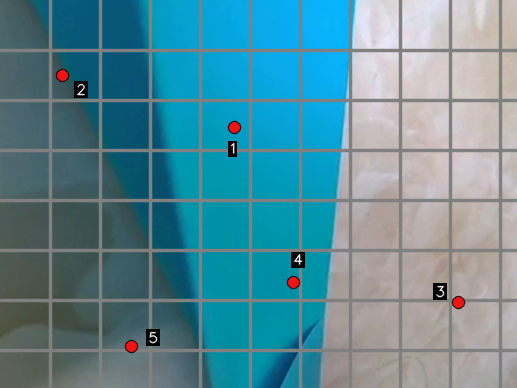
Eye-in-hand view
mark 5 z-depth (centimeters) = 11.2
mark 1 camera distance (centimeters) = 10.5
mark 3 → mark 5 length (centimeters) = 15.0
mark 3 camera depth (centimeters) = 22.1
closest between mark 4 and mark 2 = mark 2
